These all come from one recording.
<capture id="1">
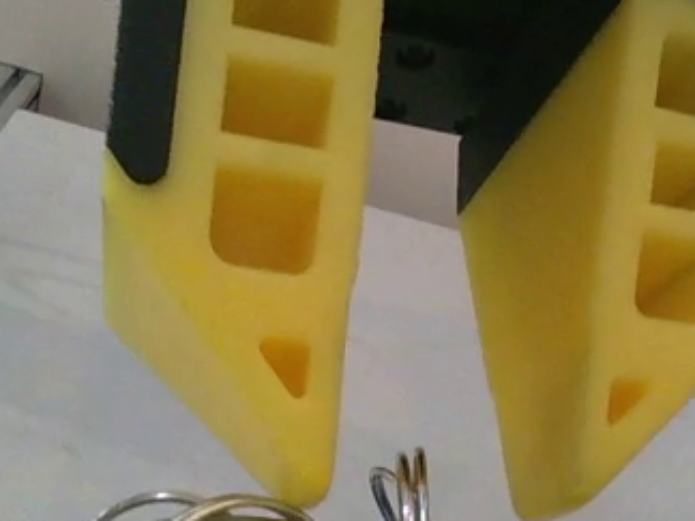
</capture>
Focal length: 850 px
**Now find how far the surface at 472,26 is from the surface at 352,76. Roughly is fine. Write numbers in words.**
five centimetres

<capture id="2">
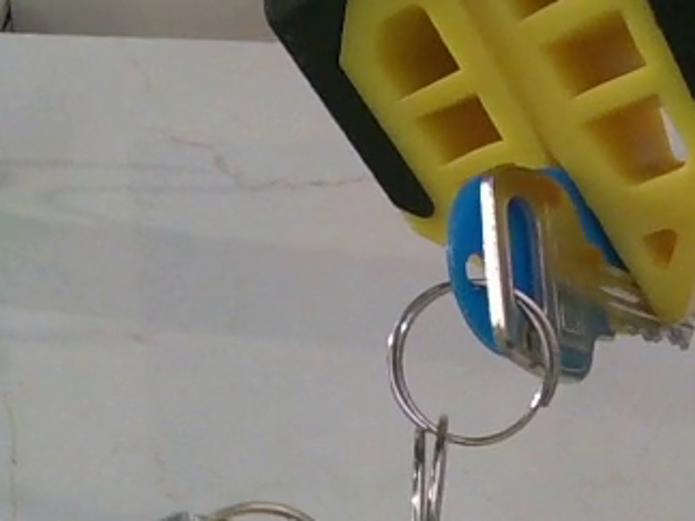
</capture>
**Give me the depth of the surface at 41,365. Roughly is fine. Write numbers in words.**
thirty-four centimetres

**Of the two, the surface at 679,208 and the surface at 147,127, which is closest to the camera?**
the surface at 679,208

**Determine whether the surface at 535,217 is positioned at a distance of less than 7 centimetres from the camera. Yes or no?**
no

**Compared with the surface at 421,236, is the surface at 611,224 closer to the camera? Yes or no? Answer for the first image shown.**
yes

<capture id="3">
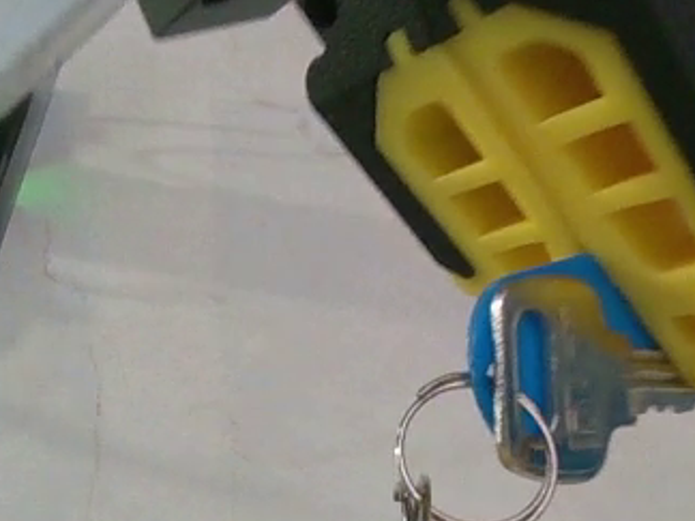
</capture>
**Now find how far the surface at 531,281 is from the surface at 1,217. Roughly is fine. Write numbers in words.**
thirty-five centimetres

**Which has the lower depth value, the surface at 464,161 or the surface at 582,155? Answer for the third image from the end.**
the surface at 582,155

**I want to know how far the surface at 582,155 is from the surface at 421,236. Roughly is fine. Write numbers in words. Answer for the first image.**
fifty-four centimetres

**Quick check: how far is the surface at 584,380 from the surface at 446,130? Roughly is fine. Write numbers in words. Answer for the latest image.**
four centimetres

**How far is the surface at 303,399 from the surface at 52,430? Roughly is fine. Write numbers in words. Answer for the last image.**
nine centimetres

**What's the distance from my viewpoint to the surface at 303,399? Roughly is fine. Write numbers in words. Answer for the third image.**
thirty-three centimetres

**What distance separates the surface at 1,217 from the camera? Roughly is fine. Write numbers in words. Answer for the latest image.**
forty centimetres

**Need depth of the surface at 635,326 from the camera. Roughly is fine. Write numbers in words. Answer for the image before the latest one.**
eleven centimetres

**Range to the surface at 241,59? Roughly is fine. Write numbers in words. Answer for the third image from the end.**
nine centimetres

